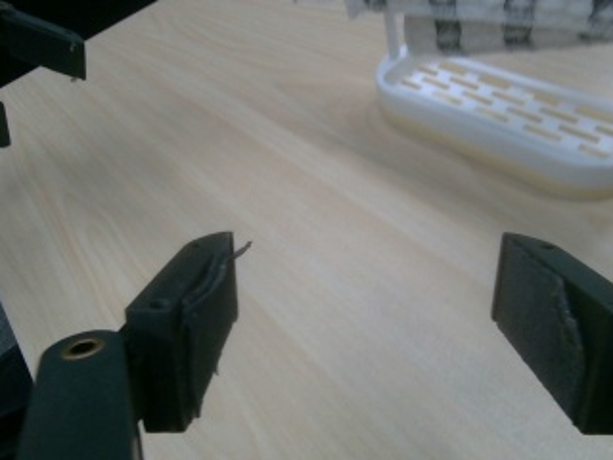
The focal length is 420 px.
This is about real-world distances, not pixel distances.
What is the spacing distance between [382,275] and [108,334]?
0.154 metres

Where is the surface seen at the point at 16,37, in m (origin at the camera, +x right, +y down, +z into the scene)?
(-0.157, -0.104, 0.231)

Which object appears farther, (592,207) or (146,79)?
(146,79)

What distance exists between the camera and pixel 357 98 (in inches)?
11.75

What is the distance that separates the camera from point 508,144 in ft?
0.692

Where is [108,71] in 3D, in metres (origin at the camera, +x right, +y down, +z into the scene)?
(-0.194, -0.155, 0.415)

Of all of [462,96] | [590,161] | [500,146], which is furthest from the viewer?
[462,96]

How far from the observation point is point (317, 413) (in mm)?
174

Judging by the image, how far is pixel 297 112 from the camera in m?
0.305

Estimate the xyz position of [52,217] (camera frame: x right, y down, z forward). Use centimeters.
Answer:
(-17.6, -0.9, 29.5)

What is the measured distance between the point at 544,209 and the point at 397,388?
0.118 meters

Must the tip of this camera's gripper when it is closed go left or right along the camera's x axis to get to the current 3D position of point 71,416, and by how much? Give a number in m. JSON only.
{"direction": "left", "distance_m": 0.044}

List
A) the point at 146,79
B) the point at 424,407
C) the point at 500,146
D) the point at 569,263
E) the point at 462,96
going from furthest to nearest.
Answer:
the point at 146,79
the point at 462,96
the point at 500,146
the point at 424,407
the point at 569,263

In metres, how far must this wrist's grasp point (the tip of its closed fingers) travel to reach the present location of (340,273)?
0.102

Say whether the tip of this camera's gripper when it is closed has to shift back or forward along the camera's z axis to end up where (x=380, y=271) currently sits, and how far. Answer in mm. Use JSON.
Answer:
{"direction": "forward", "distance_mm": 95}

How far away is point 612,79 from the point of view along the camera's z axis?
249 mm

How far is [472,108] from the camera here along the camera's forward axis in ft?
0.819

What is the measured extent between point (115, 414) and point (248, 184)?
0.220m

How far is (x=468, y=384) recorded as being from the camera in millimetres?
165

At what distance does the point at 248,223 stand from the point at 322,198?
46 millimetres

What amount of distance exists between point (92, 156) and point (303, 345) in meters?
0.241

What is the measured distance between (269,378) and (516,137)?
172mm

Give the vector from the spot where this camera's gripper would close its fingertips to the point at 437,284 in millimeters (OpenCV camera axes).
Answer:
(48, 17, 83)

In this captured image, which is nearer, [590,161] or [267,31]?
[590,161]

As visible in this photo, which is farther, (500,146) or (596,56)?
(596,56)

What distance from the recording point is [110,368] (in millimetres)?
62

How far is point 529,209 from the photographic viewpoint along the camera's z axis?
0.681ft
